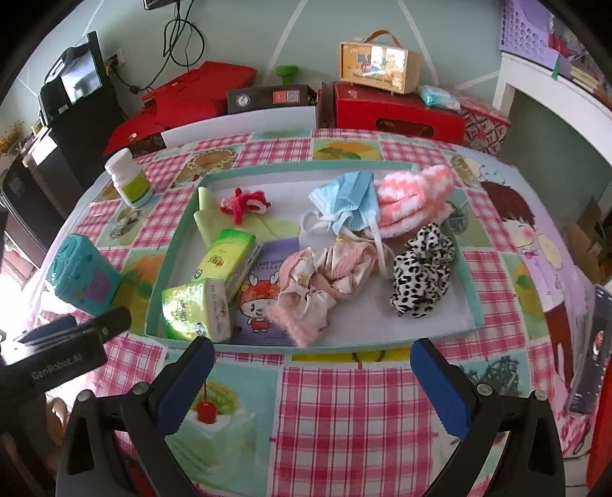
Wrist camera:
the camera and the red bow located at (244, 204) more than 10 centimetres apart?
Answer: yes
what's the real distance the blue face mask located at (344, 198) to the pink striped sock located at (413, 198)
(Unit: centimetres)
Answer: 6.0
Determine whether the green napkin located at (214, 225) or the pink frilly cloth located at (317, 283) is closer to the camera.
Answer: pink frilly cloth
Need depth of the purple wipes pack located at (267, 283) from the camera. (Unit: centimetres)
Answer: 19.8
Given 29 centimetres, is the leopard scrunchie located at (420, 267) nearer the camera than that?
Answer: yes
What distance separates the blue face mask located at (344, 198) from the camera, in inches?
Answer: 7.8
